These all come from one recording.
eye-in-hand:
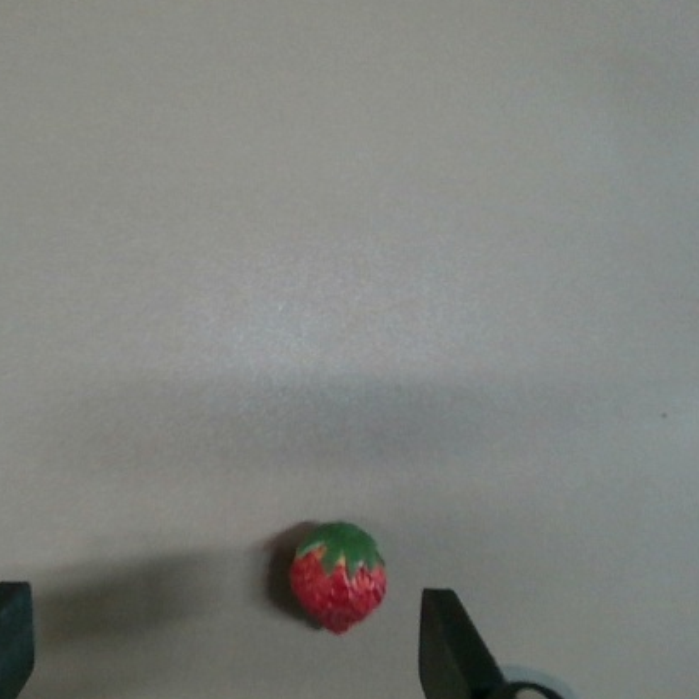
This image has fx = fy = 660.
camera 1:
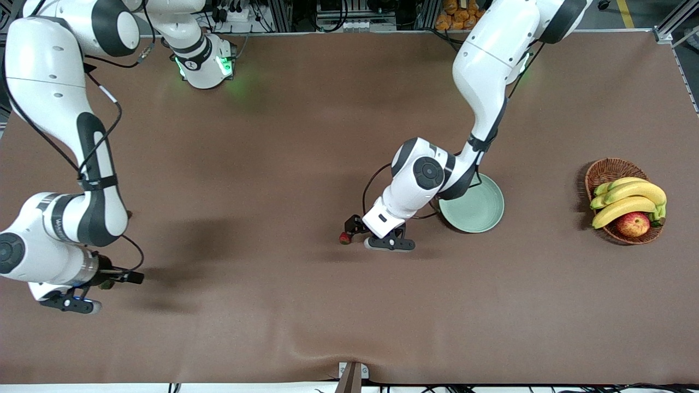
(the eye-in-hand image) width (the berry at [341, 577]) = 3.1 centimetres.
